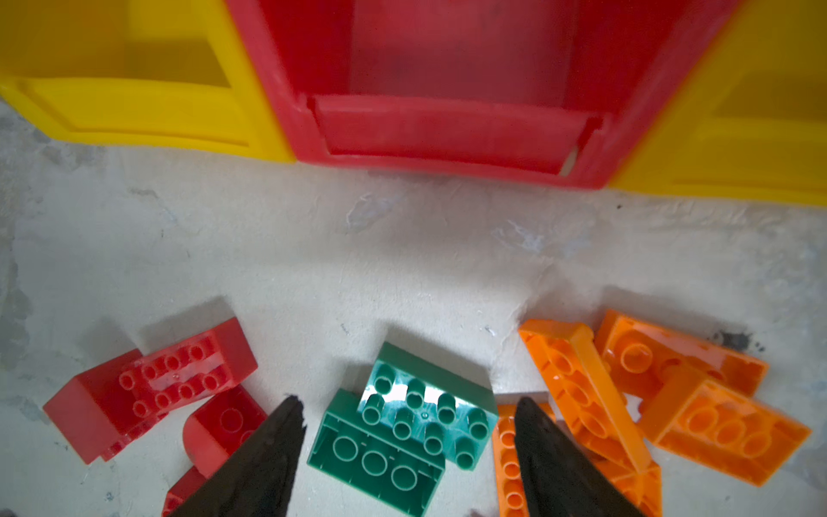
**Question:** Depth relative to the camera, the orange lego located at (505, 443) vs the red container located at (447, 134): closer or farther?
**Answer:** farther

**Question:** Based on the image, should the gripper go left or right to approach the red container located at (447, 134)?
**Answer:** right

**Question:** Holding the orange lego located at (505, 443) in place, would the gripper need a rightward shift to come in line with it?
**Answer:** yes

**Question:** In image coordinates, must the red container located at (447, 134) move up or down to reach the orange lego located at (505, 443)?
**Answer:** down

